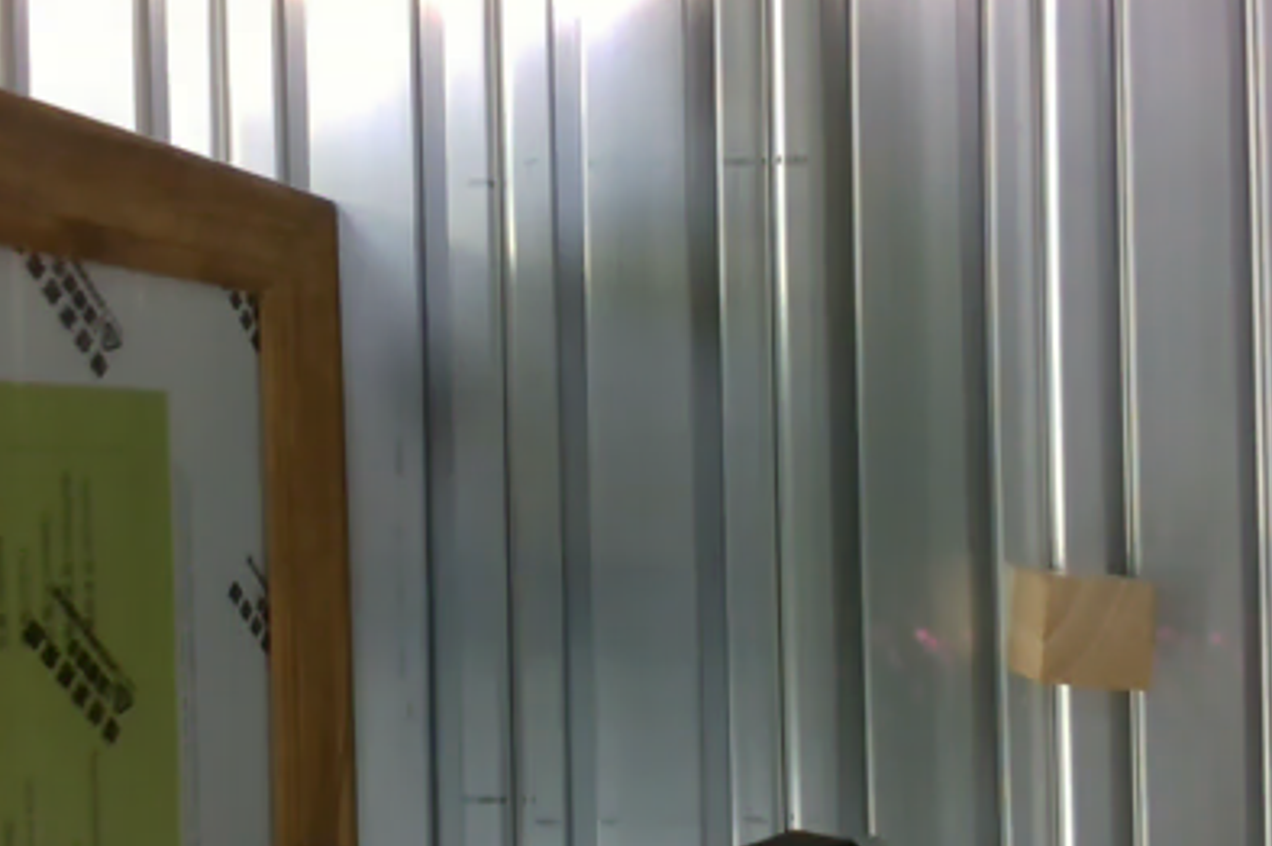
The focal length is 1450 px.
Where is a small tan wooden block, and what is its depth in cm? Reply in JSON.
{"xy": [1079, 640], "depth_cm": 40.3}
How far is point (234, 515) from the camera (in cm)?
38.7
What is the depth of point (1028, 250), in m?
0.430
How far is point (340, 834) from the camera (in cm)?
41.7
